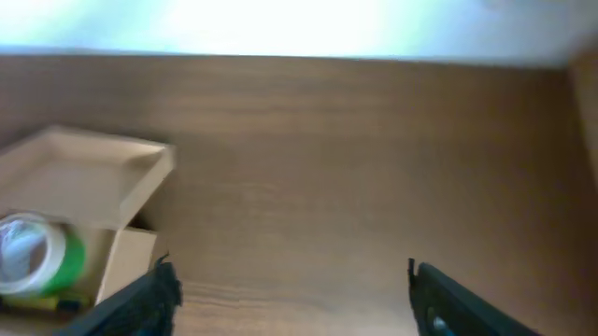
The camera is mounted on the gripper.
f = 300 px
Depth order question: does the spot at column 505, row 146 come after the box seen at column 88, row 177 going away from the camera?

yes

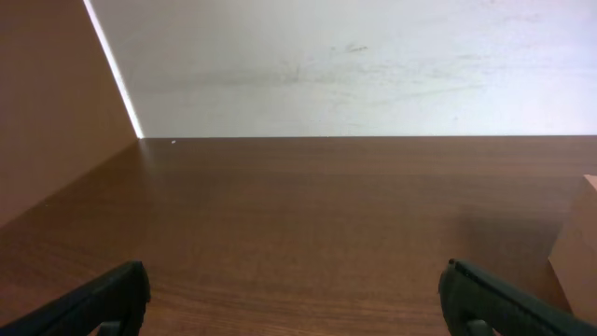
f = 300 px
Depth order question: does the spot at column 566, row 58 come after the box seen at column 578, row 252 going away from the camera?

yes

